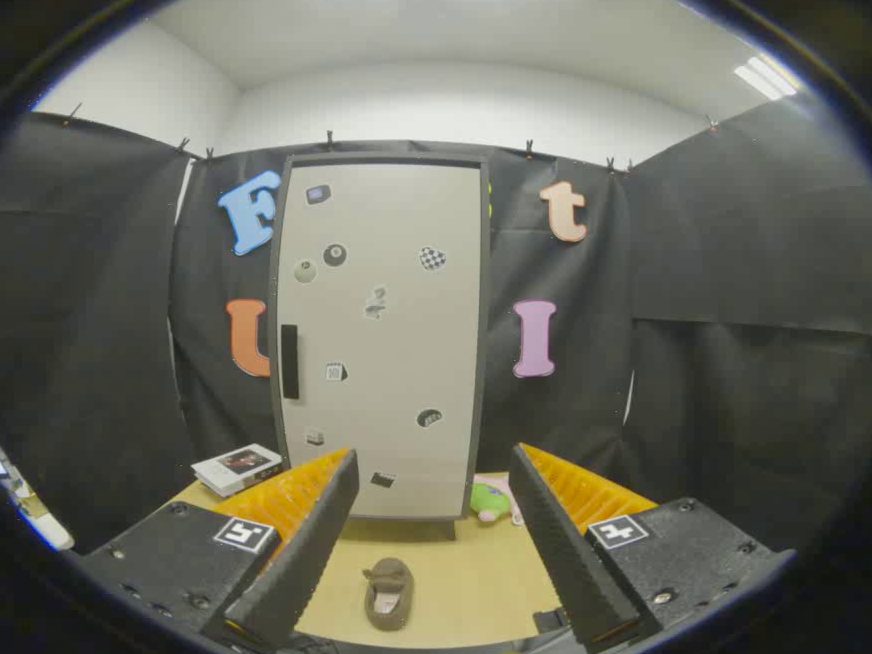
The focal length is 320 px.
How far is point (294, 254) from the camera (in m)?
0.537
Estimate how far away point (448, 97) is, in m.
1.096
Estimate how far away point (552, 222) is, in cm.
110.5
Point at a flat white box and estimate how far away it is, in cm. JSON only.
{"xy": [236, 468], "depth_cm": 65.2}
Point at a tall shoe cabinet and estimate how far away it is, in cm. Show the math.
Pixel: (383, 333)
Edges: (275, 328), (484, 337)
Size in pixels = √((484 - 275)² + (337 - 328)²) = 209 px
Actual size ≈ 37.3 cm
Depth = focal length × actual size / size in pixels = 320 × 37.3 / 209 = 57.1 cm
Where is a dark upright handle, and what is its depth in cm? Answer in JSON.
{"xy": [290, 360], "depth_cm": 53.7}
